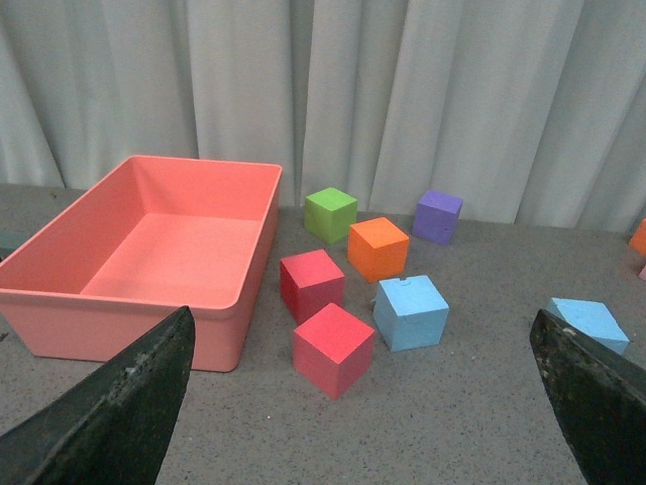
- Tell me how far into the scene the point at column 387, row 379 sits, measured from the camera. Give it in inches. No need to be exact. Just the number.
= 17
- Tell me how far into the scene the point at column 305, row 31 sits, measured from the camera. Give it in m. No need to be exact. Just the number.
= 0.61
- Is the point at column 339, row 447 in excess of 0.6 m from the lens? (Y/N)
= N
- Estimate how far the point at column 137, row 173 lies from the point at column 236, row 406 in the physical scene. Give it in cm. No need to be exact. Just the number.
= 43
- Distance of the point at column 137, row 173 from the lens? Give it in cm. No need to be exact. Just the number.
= 64
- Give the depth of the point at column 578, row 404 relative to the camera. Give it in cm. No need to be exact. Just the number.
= 8
